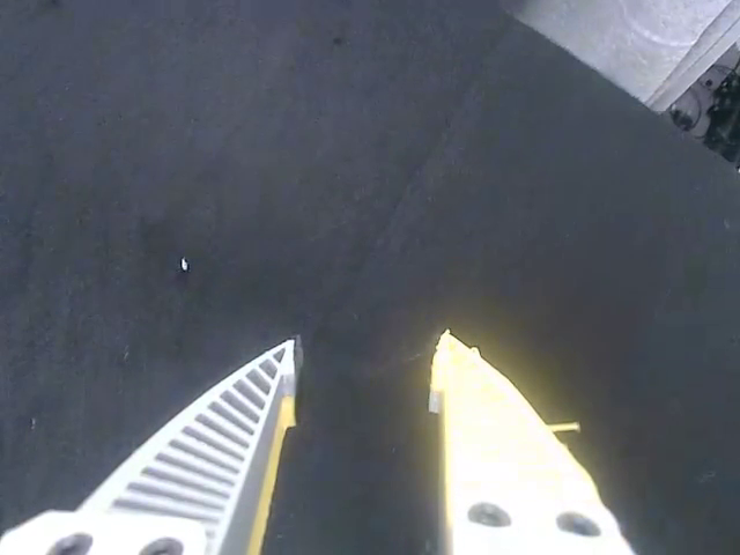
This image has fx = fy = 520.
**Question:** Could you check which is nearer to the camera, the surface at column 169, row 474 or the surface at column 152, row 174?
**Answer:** The surface at column 169, row 474.

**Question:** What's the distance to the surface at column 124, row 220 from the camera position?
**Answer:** 289 mm.

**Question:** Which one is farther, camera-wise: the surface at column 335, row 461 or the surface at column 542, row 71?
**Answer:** The surface at column 542, row 71.

